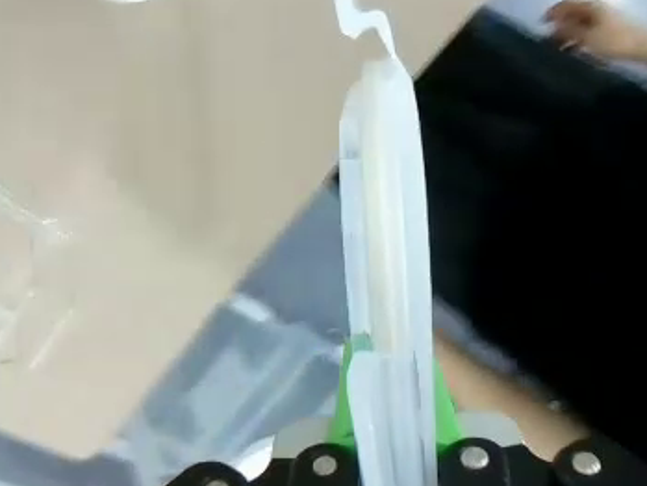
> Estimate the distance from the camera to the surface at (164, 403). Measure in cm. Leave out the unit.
180
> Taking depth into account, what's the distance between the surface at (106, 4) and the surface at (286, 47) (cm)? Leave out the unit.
15
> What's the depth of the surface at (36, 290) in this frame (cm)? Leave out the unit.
54
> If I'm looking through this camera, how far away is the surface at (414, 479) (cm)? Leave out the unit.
11
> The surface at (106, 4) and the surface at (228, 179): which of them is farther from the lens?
surface at (228, 179)
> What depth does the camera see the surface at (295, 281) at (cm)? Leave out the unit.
184
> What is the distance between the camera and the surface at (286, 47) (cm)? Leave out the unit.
54
